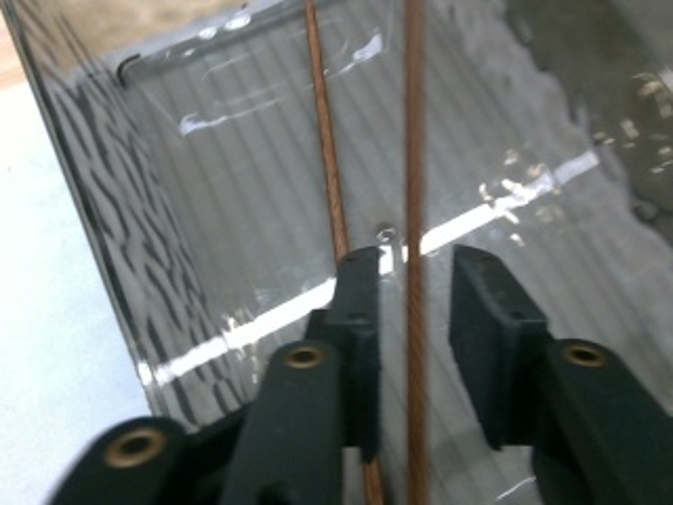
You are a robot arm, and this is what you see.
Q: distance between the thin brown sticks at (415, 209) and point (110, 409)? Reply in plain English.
Going straight from the thin brown sticks at (415, 209) to point (110, 409) covers 14.0 centimetres.
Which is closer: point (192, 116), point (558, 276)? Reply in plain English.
Measured from the camera, the closer of point (192, 116) and point (558, 276) is point (558, 276).
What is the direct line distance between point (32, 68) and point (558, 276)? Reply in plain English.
The Euclidean distance from point (32, 68) to point (558, 276) measures 18.6 centimetres.
